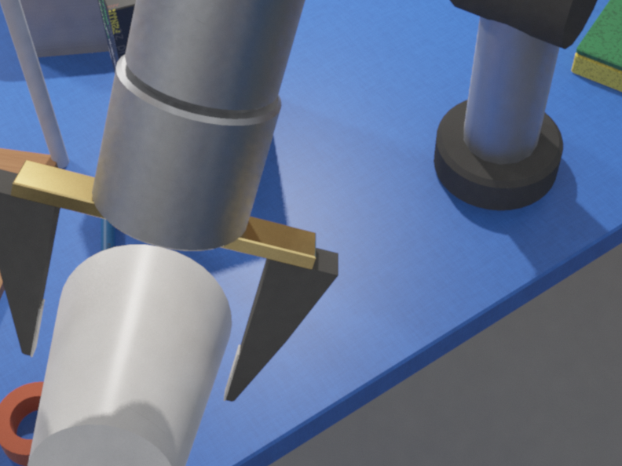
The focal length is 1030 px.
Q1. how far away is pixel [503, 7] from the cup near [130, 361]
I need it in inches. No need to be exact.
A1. About 15 inches.

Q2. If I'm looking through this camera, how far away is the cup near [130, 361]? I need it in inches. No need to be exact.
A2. About 16 inches.

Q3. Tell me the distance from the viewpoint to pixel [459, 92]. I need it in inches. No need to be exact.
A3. About 35 inches.

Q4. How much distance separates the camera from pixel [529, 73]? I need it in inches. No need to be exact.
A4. About 28 inches.

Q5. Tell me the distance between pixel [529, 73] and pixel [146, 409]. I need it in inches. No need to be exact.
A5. About 17 inches.

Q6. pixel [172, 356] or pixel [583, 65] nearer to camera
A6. Pixel [172, 356].

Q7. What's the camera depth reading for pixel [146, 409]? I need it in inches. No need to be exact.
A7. About 15 inches.

